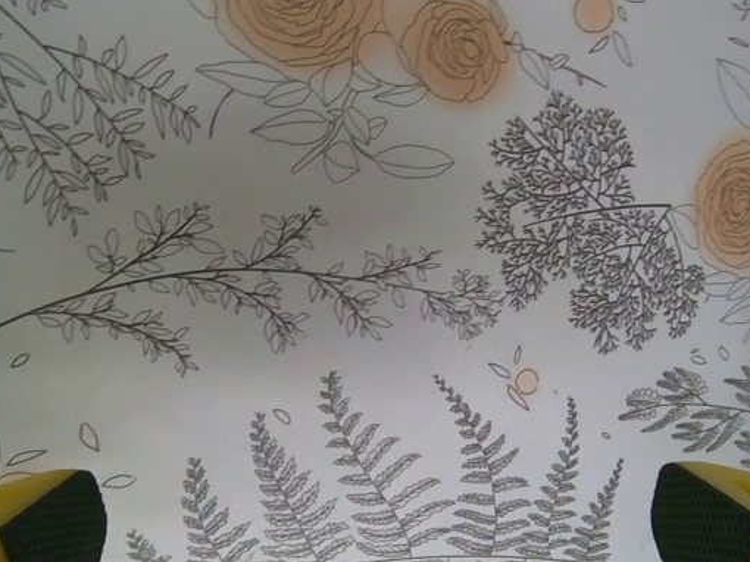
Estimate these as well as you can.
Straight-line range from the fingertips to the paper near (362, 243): 0.064 metres.
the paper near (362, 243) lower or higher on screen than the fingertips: Higher.
